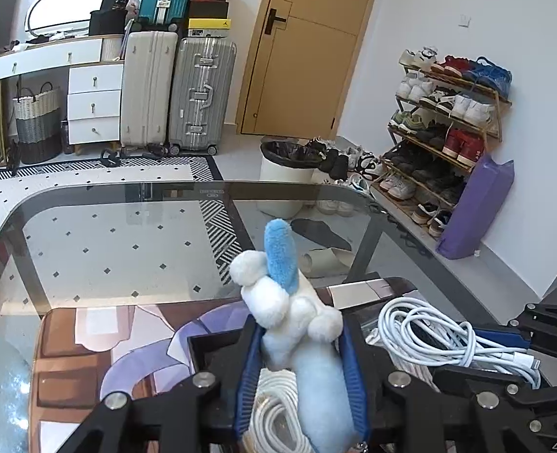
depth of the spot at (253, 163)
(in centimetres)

185.5 centimetres

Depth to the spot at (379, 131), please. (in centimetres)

216.4 centimetres

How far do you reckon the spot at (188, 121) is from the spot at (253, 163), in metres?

0.489 metres

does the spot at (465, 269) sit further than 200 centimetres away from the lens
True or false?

False

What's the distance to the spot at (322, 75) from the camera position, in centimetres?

228.5 centimetres

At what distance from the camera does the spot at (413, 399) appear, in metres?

0.063 metres

